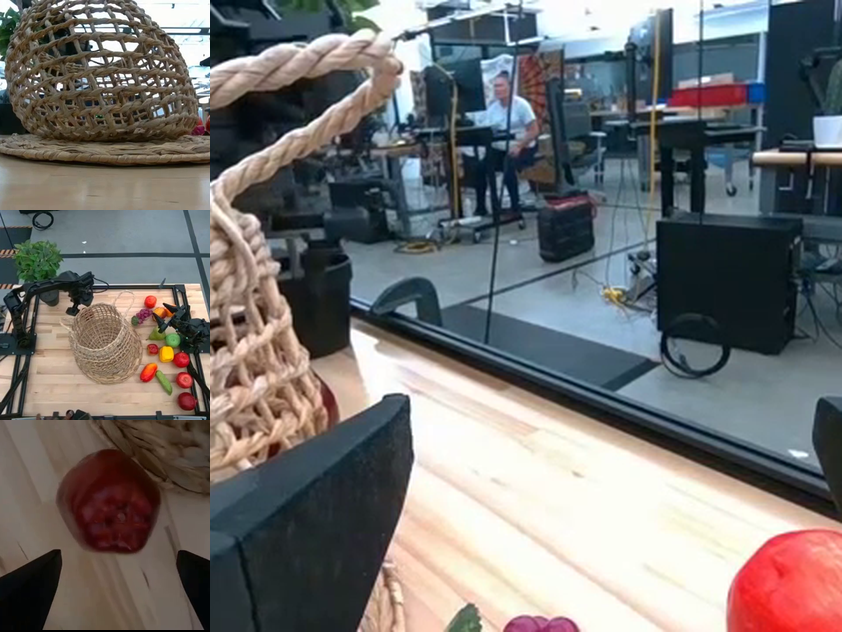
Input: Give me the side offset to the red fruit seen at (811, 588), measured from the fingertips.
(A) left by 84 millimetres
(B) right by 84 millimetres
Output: B
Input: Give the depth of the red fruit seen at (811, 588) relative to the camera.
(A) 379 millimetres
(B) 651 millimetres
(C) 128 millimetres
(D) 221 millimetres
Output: D
